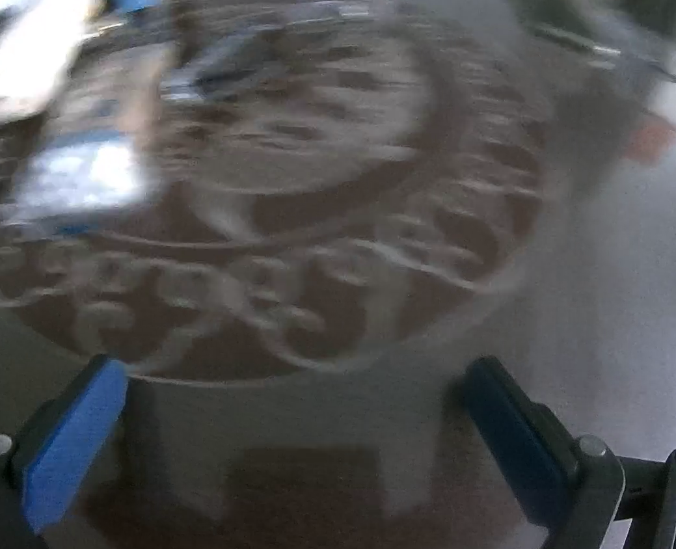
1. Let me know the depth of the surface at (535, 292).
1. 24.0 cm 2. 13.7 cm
2. 13.7 cm
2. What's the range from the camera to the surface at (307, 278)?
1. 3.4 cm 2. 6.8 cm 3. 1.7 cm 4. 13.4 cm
4. 13.4 cm
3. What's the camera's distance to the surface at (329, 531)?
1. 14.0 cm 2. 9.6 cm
2. 9.6 cm
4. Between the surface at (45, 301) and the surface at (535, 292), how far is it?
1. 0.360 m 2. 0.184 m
2. 0.184 m
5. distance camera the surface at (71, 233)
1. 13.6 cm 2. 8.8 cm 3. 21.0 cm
1. 13.6 cm
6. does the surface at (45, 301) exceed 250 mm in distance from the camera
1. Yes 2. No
2. No
